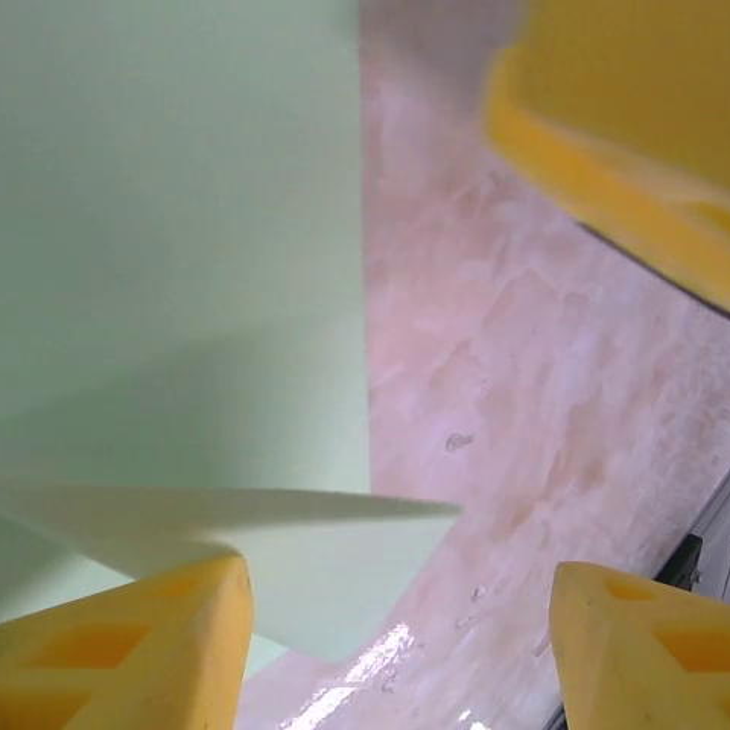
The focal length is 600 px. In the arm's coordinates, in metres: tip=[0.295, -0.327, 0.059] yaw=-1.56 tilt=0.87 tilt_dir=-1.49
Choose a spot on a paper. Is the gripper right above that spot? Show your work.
Paper: pixel (142, 292)
Going straight down, the gripper lands at: (273, 508)
Gap right in the image ≈ -0.014 m
Gap up in the image ≈ 0.043 m
Image right, in the arm's axes = (cos(yaw), sin(yaw)) = (cos(-1.56), sin(-1.56)) = (0.011, -1.000)
Image up, in the arm's axes = (-sin(yaw), cos(yaw)) = (1.000, 0.011)
Move = gap right × image right + gap up × image up = -0.014 × (0.011, -1.000) + 0.043 × (1.000, 0.011) = (0.043, 0.014) m
Goal = tip + move = (0.295, -0.327) + (0.043, 0.014) = (0.338, -0.313) m
Length of the move = √(0.043² + 0.014²) = 0.045 m
Lined up (within 0.02 m)? 0.045 ≥ 0.02, so no
